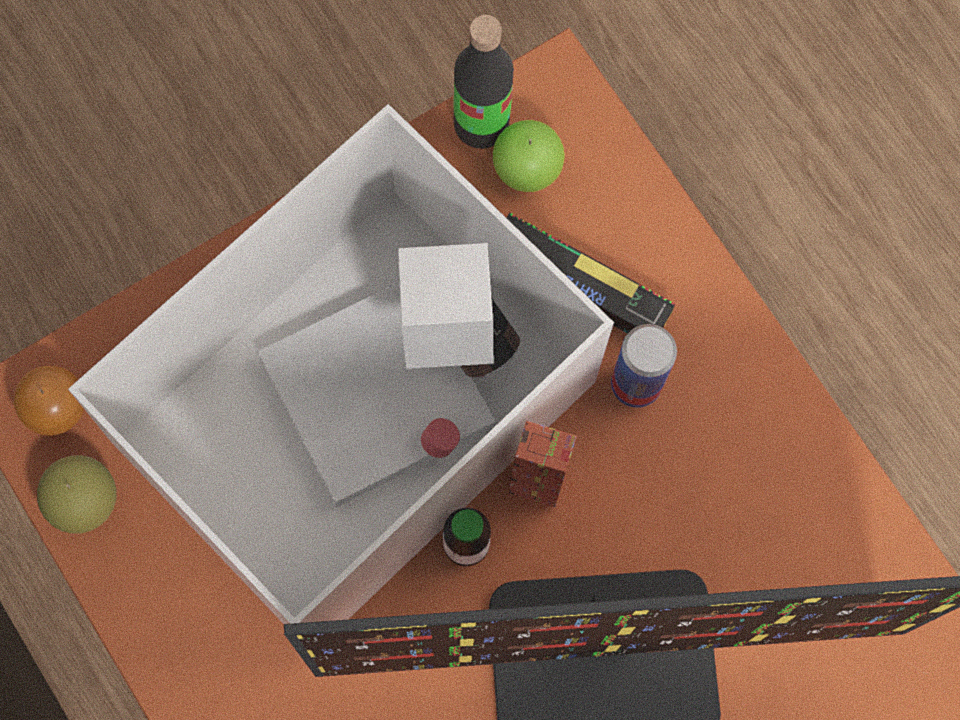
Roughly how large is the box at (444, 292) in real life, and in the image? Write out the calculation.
Physical span ≈ 11.7 cm
Edges: (442, 246), (449, 365)
Apparent span = √((449 − 442)² + (365 − 246)²) = 119 px
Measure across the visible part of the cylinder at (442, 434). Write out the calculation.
Physical span ≈ 3.8 cm
Edges: (426, 451), (453, 424)
Apparent span = √((453 − 426)² + (451 − 424)²) = 38 px
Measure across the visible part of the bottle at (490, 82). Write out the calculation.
Physical span ≈ 5.8 cm
Edges: (454, 82), (512, 82)
Apparent span = 512 − 454 = 58 px
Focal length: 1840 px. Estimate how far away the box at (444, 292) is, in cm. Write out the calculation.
Depth = focal length × physical span ÷ apparent span = 1840 × 11.7 ÷ 119 = 180.9 cm
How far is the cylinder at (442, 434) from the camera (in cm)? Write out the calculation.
Depth = focal length × physical span ÷ apparent span = 1840 × 3.8 ÷ 38 = 184.0 cm
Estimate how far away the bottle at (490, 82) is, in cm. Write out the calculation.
Depth = focal length × physical span ÷ apparent span = 1840 × 5.8 ÷ 58 = 184.0 cm
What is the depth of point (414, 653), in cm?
159.3
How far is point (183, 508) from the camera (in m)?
1.642
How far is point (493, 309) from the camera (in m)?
1.823
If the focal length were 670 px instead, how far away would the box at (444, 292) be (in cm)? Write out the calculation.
Depth = focal length × physical span ÷ apparent span = 670 × 11.7 ÷ 119 = 65.9 cm
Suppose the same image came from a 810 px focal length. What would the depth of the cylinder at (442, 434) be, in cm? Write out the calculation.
Depth = focal length × physical span ÷ apparent span = 810 × 3.8 ÷ 38 = 81.0 cm
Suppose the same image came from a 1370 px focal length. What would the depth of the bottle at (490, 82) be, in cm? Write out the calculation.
Depth = focal length × physical span ÷ apparent span = 1370 × 5.8 ÷ 58 = 137.0 cm
